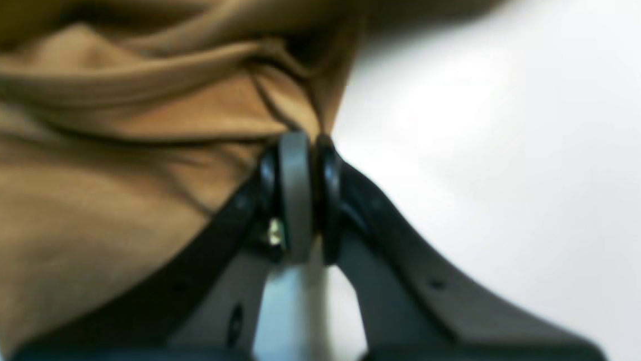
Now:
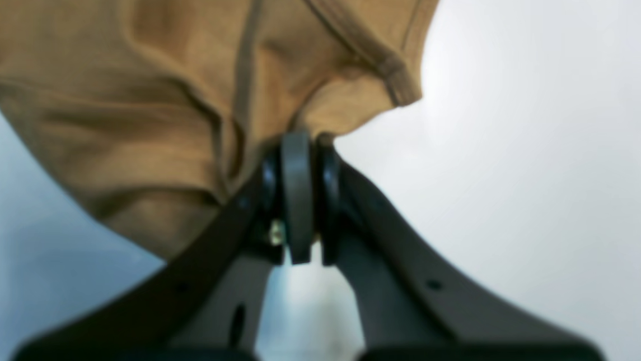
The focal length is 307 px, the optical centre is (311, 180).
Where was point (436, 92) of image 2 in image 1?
out of view
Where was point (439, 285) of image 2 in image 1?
on the gripper
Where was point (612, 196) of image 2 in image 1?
out of view
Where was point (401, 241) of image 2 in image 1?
on the gripper
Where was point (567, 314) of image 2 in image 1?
out of view
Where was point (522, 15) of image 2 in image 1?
out of view
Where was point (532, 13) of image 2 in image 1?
out of view
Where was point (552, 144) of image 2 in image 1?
out of view
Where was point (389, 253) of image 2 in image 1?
on the gripper
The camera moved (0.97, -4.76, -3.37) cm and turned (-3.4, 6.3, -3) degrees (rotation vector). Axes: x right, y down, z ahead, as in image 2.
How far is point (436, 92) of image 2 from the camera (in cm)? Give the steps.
In image 1: out of view, so can't triangulate
Depth by eye ≈ 13.5 cm
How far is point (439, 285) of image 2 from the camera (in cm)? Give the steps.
In image 1: it moves with the camera, so can't triangulate
Depth by eye ≈ 5.7 cm
